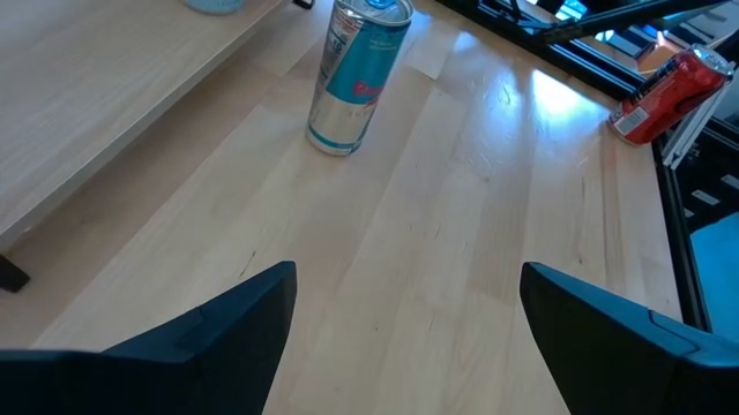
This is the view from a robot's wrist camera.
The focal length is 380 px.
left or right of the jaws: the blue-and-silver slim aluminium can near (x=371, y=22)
left

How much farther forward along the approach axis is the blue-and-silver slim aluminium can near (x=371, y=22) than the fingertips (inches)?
6.5

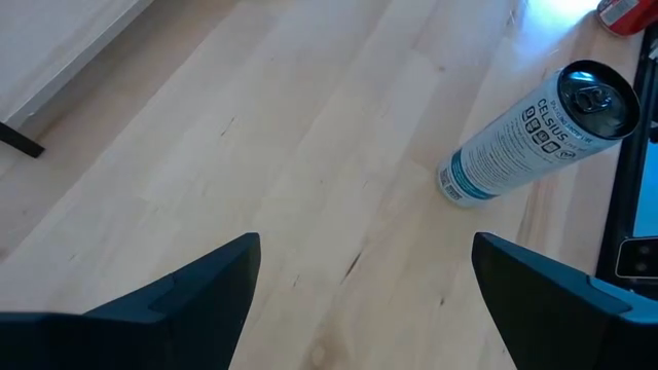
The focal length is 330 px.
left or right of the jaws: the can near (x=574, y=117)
right

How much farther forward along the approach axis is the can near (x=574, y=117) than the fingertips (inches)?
3.8

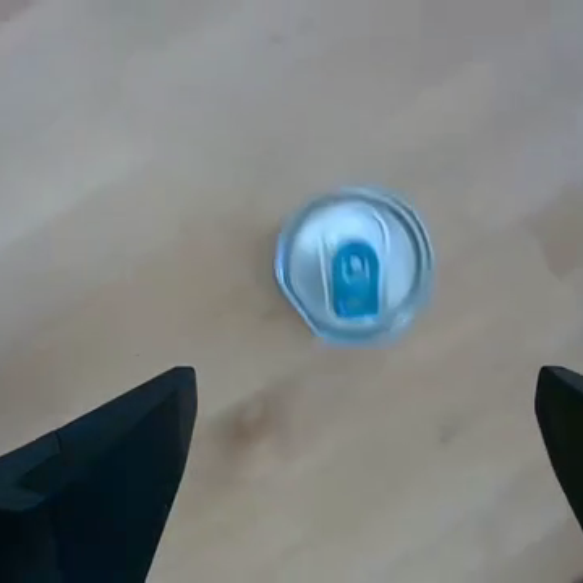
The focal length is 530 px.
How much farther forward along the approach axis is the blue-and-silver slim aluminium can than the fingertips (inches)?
7.7

